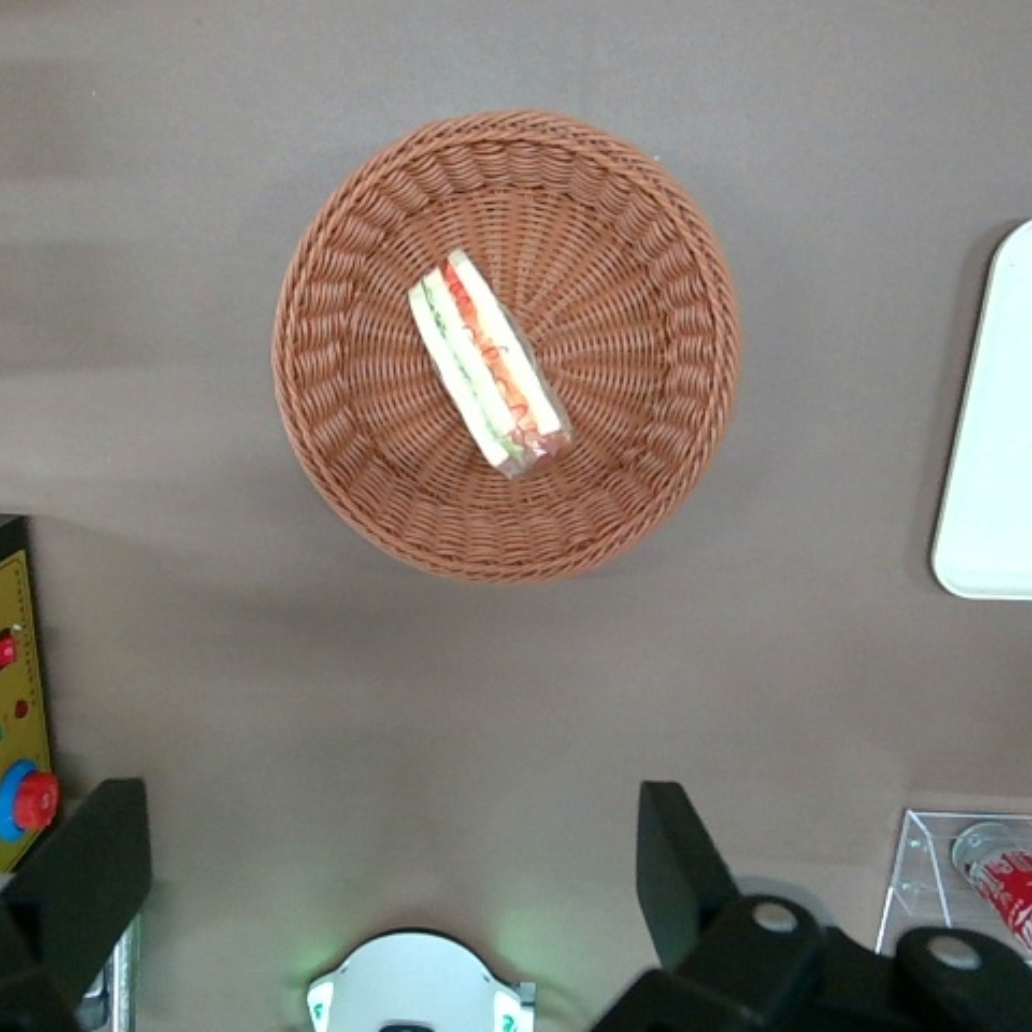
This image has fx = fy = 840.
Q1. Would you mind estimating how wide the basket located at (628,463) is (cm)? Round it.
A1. about 29 cm

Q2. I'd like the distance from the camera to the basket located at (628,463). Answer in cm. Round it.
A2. about 58 cm

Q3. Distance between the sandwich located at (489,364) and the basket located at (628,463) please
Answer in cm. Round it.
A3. about 14 cm

